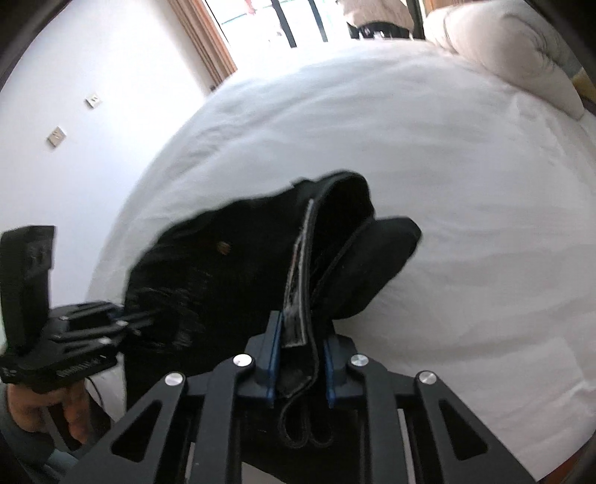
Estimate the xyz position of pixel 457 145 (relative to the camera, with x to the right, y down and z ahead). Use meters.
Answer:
(0.264, -0.186, 0.283)

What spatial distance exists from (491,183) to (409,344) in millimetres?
262

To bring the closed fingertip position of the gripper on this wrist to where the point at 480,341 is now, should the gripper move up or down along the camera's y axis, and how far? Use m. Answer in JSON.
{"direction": "down", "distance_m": 0.042}

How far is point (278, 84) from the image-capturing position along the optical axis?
0.590 metres

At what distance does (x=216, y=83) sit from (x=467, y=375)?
3.204 m

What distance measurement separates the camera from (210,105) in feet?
2.189

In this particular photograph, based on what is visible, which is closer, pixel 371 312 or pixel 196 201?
pixel 371 312

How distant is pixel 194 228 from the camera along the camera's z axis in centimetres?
26.1

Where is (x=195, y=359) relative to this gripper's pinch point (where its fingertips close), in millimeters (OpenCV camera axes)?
(-104, 65, 71)

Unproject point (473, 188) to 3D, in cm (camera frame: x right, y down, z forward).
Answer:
(23.9, -9.5, 23.9)

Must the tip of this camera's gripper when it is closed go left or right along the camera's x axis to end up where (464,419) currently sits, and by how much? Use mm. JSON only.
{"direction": "right", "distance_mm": 50}

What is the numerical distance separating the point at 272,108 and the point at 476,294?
0.563 metres

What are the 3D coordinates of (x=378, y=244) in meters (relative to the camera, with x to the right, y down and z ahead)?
(0.043, -0.007, 0.119)

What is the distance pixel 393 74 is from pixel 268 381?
76.0 cm

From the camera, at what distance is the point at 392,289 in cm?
20.9

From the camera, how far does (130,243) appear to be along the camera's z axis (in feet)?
1.237

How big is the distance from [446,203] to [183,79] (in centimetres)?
261.6

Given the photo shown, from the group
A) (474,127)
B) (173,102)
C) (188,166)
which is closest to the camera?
(474,127)

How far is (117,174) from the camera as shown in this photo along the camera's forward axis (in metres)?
1.238

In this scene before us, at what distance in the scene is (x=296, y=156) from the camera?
353 millimetres

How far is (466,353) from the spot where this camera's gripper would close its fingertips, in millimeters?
164

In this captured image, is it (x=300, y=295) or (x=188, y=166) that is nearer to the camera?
(x=300, y=295)

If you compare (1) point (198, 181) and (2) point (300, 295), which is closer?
(2) point (300, 295)

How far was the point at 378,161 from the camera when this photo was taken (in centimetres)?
30.2

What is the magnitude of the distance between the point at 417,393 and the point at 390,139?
0.371m

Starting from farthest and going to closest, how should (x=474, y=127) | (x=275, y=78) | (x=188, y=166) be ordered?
(x=275, y=78) → (x=188, y=166) → (x=474, y=127)

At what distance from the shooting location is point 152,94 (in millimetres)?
1330
